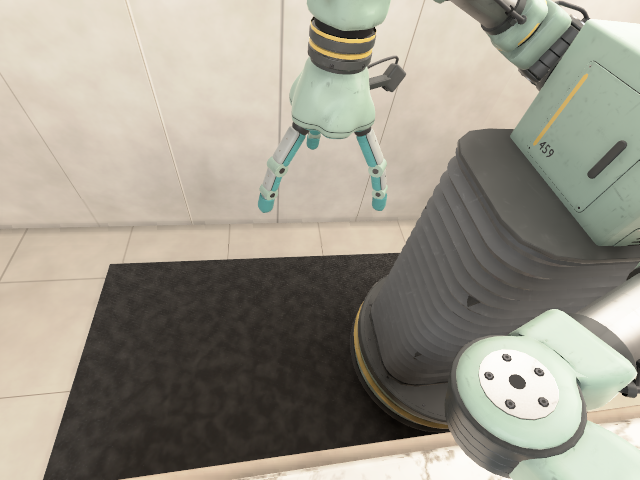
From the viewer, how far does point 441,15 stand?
3.282ft

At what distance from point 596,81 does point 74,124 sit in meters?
1.427

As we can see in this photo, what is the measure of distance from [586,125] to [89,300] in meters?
1.624

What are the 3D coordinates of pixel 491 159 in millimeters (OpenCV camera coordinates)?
(307, -144, 579)

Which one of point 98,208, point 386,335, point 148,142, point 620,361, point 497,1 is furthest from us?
point 98,208

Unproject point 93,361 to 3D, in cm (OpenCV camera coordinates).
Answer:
(-81.8, 43.9, 116.7)

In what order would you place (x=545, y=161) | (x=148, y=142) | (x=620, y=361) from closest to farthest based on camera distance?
(x=620, y=361)
(x=545, y=161)
(x=148, y=142)

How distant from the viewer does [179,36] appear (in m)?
0.955

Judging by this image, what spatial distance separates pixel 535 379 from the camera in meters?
0.247

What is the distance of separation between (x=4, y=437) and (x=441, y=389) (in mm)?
1376

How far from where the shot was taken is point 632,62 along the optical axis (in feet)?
1.386

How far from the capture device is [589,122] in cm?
47.9

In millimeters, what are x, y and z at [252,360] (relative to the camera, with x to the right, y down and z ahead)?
(-258, 460, 1235)

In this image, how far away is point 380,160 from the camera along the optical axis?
0.362 metres

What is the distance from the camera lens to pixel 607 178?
17.96 inches

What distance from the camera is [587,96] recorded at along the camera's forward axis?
0.480 m

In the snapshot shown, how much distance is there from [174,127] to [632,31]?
1220 millimetres

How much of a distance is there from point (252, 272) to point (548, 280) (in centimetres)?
116.8

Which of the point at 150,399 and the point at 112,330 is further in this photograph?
the point at 112,330

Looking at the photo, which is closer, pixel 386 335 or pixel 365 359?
pixel 386 335

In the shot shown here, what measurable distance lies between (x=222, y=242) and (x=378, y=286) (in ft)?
2.596

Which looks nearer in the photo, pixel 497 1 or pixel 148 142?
pixel 497 1

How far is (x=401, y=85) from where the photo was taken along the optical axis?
1.165 m
